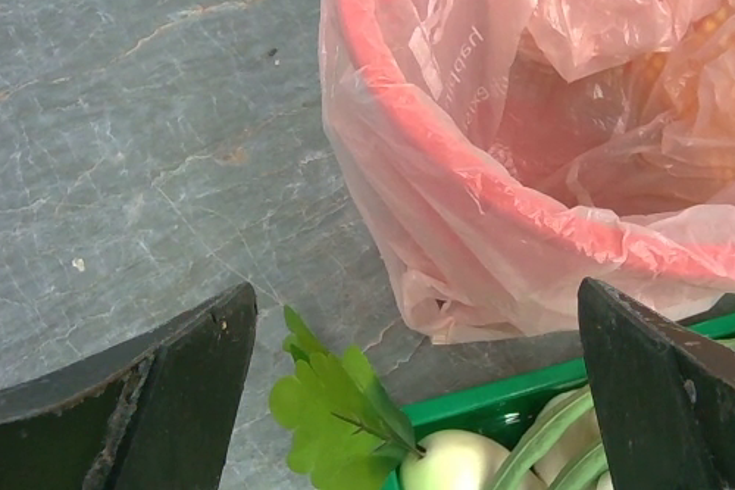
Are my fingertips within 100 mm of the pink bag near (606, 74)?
no

